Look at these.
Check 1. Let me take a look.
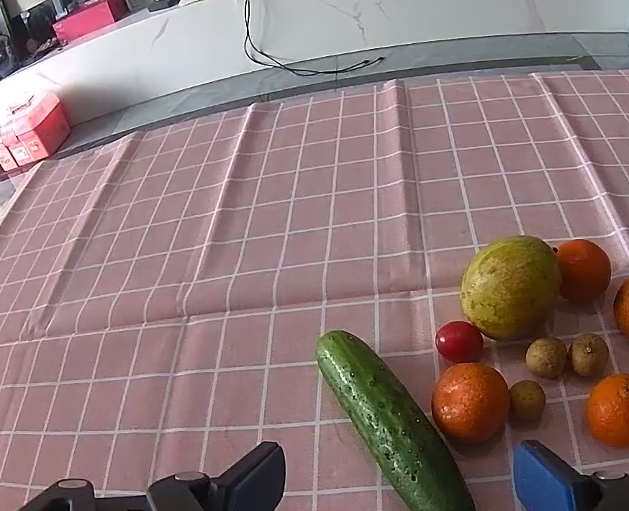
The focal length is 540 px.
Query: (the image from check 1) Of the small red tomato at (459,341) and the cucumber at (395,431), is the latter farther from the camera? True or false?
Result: False
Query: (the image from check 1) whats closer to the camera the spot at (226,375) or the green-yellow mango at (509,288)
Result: The green-yellow mango at (509,288)
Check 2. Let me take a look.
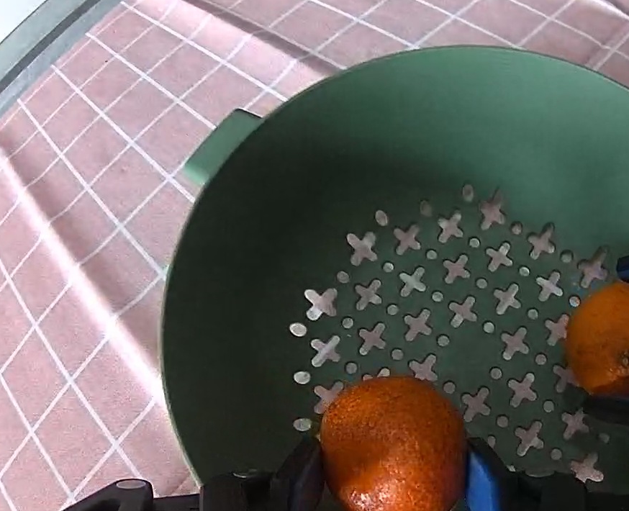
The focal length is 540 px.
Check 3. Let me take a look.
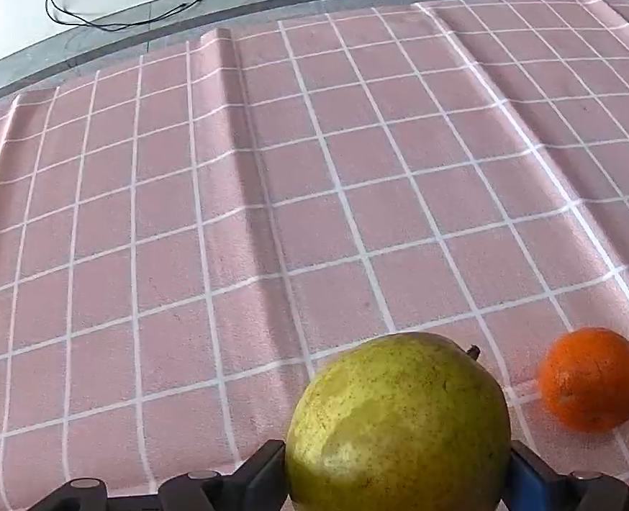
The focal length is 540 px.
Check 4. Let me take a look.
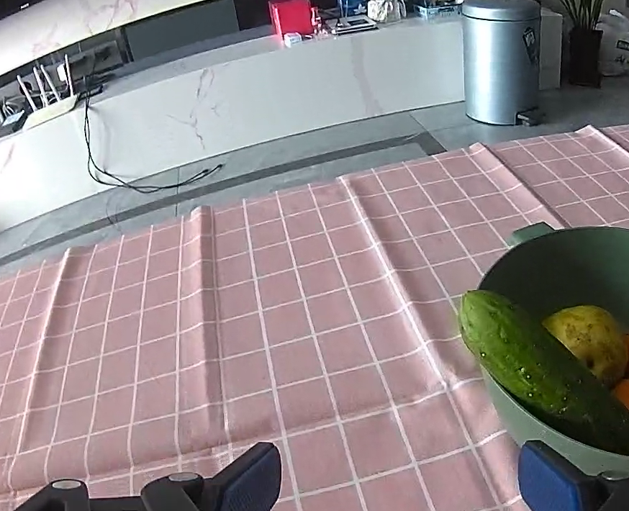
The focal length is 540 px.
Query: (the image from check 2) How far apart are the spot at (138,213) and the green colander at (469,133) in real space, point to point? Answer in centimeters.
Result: 17.9 cm
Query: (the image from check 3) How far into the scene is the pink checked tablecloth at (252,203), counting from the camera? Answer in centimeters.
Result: 27.7 cm
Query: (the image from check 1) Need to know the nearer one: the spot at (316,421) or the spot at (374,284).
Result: The spot at (316,421)
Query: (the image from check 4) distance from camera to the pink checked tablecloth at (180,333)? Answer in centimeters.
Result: 44.9 cm
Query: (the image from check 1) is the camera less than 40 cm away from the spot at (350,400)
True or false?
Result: True
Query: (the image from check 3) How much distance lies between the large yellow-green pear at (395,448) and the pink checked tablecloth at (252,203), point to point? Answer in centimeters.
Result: 18.8 cm
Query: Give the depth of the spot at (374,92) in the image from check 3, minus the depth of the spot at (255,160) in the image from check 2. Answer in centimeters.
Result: 14.4 cm
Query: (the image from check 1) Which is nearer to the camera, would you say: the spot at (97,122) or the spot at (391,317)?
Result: The spot at (391,317)
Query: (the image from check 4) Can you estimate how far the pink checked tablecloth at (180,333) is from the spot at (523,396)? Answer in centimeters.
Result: 30.1 cm
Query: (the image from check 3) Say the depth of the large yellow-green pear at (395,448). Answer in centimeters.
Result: 10.9 cm
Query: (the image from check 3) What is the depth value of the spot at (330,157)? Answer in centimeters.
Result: 29.7 cm
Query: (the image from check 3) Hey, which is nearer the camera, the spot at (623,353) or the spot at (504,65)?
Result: The spot at (623,353)
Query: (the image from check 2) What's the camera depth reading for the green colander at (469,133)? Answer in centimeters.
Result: 20.8 cm
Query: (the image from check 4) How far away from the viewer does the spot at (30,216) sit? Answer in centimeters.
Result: 167.4 cm
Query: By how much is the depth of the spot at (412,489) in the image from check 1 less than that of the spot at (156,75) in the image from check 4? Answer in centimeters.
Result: 138.2 cm
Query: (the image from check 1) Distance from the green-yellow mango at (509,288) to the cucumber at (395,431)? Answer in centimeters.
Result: 10.5 cm
